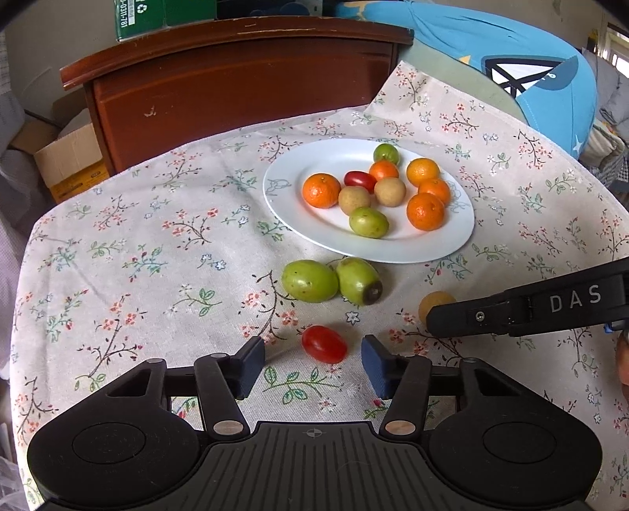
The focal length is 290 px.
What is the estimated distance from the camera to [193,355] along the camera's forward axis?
16.3 centimetres

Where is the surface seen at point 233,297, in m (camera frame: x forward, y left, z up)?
(0.194, 0.056, -0.018)

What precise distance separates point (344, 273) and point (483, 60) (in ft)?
1.179

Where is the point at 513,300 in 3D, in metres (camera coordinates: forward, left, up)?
(0.096, -0.077, -0.011)

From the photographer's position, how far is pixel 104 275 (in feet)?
0.655

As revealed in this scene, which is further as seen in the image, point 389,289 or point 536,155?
point 536,155

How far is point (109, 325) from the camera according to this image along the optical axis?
0.560ft

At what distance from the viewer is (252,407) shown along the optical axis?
0.145 m

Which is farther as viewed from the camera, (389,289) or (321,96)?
(321,96)

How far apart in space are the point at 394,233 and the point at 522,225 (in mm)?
168

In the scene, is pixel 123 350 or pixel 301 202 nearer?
pixel 123 350

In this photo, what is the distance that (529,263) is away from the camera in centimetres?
22.5

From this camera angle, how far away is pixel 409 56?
0.369m

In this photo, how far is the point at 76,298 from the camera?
0.181m

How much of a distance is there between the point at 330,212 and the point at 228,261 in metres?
0.095

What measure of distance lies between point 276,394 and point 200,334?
2.46 inches

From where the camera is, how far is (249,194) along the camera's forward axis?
0.272 meters
